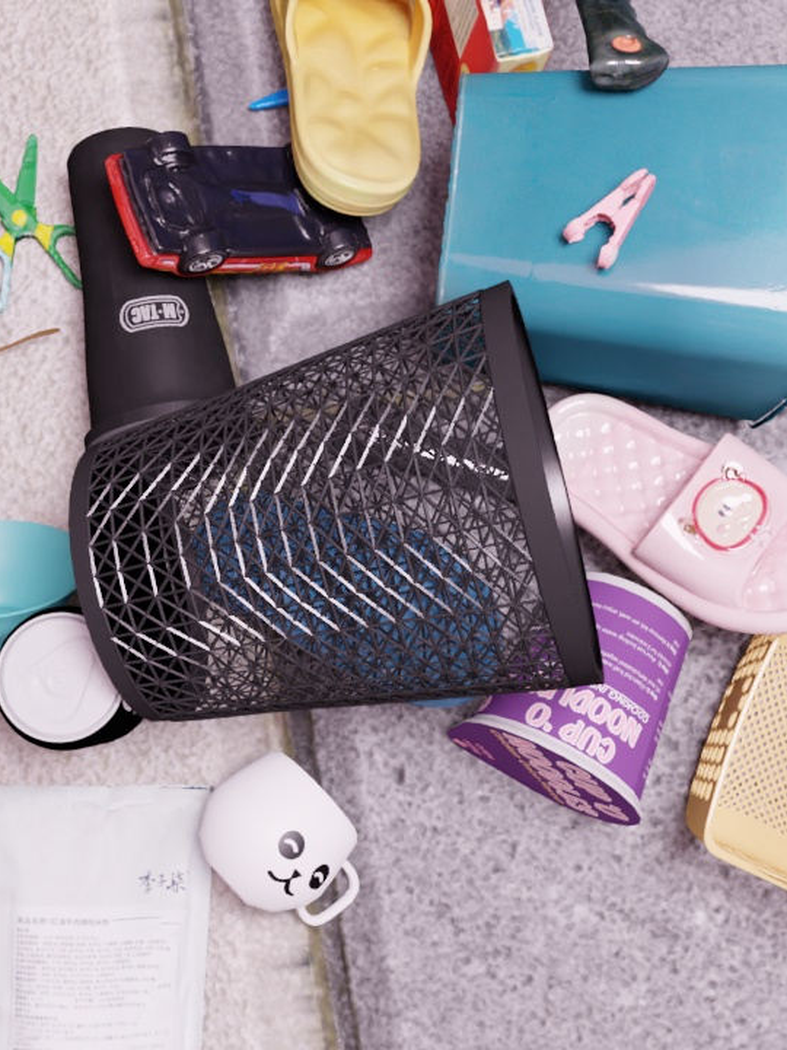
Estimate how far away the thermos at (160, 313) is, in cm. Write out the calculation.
Edges: (81, 141), (164, 415)
Real span across the line of sight: about 18.2 cm
Apparent span = sqrt((164 - 81)^2 + (415 - 141)^2) = 286 px
Focal length: about 1340 px
Depth = focal length * real span / apparent span = 1340 * 18.2 / 286 = 85.3 cm
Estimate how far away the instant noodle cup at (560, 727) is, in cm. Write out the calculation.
Edges: (649, 590), (534, 791)
Real span across the line of sight: about 14.4 cm
Apparent span = sqrt((649 - 534)^2 + (791 - 590)^2) = 232 px
Depth = focal length * real span / apparent span = 1340 * 14.4 / 232 = 83.2 cm
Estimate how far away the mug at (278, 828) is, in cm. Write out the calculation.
Edges: (222, 782), (342, 912)
Real span across the line of sight: about 10.8 cm
Apparent span = sqrt((342 - 222)^2 + (912 - 782)^2) = 177 px
Depth = focal length * real span / apparent span = 1340 * 10.8 / 177 = 81.8 cm
